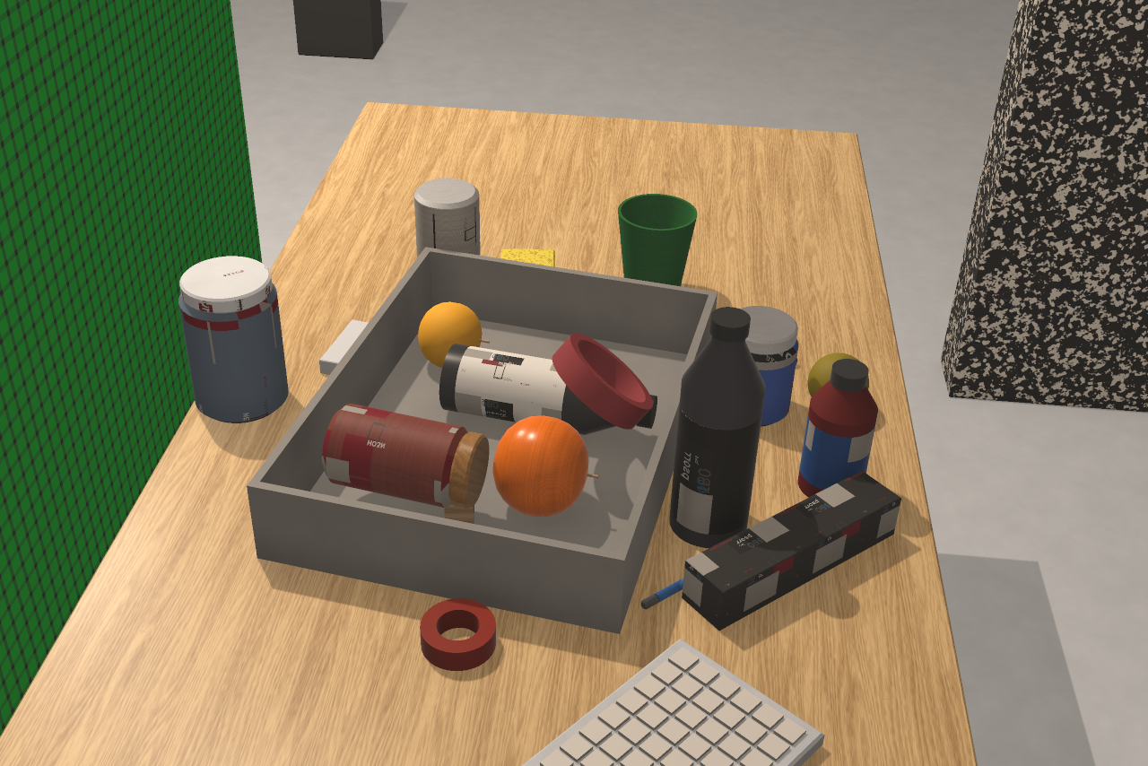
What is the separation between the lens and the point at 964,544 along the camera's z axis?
2.224 meters

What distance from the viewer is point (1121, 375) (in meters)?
2.511

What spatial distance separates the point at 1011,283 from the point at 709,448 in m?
1.570

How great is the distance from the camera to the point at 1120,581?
2.159 m

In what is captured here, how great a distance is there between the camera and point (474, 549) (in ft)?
3.278

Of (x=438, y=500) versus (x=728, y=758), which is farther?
(x=438, y=500)

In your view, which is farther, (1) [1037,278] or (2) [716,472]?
(1) [1037,278]

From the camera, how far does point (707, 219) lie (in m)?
1.573

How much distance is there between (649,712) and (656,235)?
1.860 ft

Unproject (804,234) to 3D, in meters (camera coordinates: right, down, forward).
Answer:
(0.268, -0.173, 1.548)

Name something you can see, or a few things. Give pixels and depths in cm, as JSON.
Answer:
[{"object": "bottle", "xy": [838, 429], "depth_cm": 109.7}]

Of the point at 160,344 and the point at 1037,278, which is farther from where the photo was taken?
the point at 1037,278

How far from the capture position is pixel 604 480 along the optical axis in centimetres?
115.7

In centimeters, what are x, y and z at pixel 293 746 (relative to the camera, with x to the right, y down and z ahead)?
(-19.3, 25.0, 91.3)

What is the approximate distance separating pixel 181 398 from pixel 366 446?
74.7 cm

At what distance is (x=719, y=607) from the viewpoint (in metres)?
1.002

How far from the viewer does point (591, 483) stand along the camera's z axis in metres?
1.153

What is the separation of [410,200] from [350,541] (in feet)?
2.163
